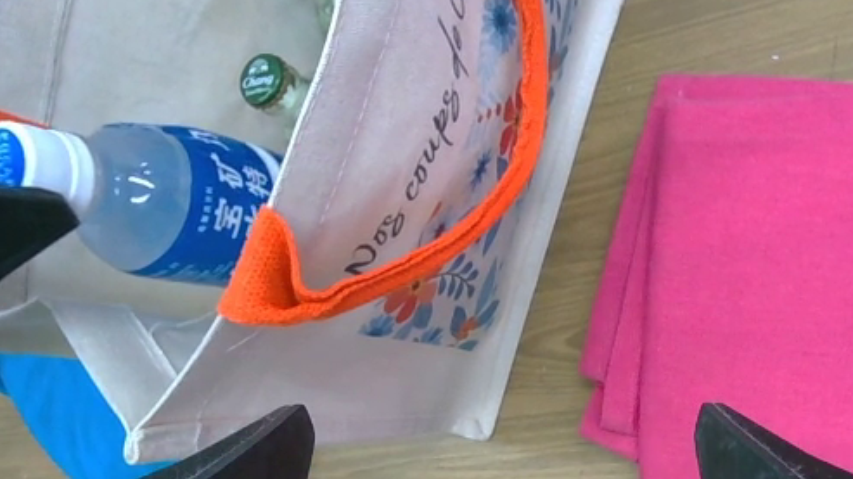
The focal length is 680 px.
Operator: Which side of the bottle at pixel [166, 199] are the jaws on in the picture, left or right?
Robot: right
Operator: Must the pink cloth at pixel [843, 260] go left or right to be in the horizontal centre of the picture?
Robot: left
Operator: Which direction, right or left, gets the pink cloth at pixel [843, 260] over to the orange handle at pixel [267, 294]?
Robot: left
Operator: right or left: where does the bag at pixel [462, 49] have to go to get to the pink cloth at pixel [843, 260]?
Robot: right
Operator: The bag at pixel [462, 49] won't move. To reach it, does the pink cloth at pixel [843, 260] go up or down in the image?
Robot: up
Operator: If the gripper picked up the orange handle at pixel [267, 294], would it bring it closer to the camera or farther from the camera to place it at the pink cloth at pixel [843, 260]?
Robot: farther
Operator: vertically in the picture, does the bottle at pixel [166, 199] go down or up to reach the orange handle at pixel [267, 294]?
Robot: down
